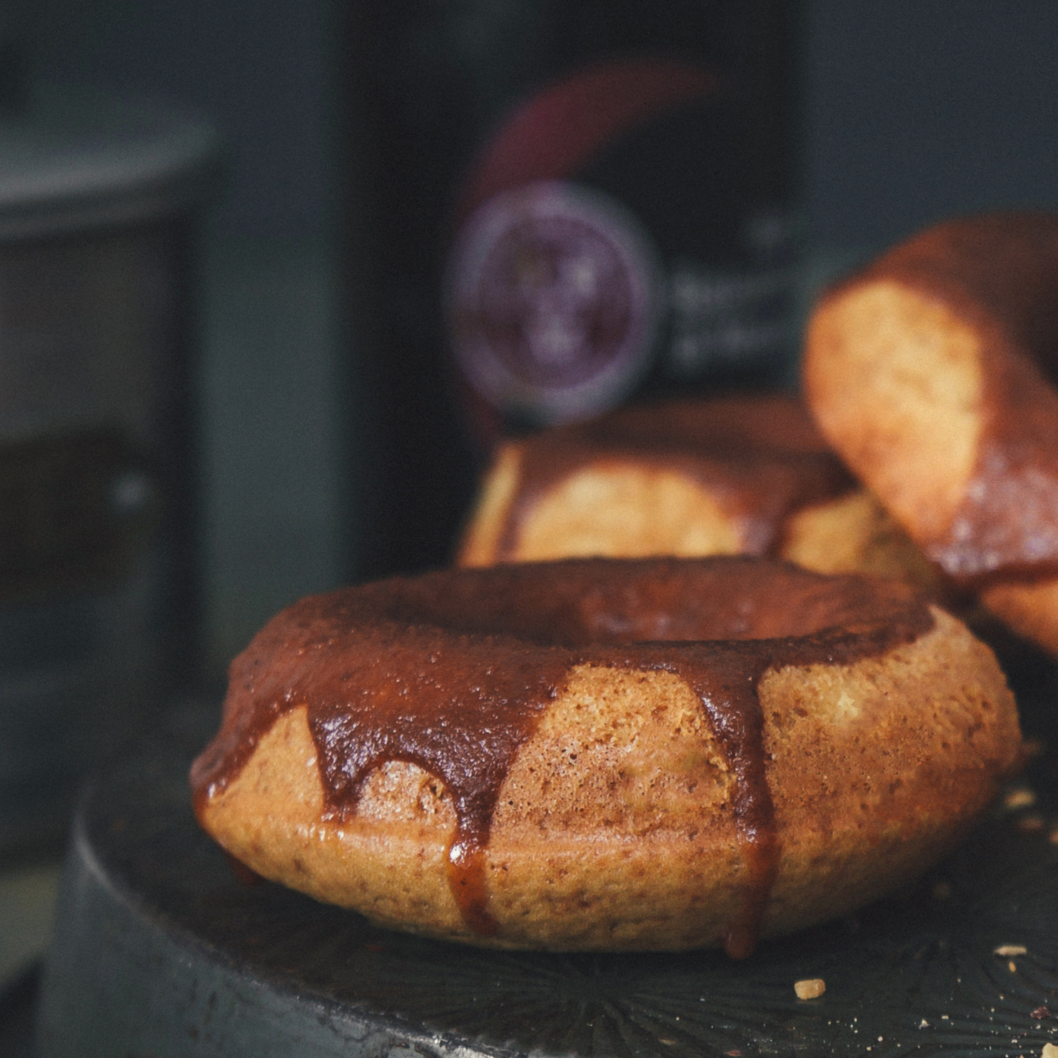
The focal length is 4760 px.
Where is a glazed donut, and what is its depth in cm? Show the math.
Location: (607, 747)
Edges: (193, 771), (1014, 739)
Size in pixels = sqrt((1014 - 193)^2 + (771 - 739)^2) = 822 px
Real size: about 8.5 cm
Distance = focal length * real size / size in pixels = 4760 * 8.5 / 822 = 49.2 cm
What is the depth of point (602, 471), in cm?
57.3
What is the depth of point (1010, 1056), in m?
0.475
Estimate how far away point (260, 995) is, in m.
0.489
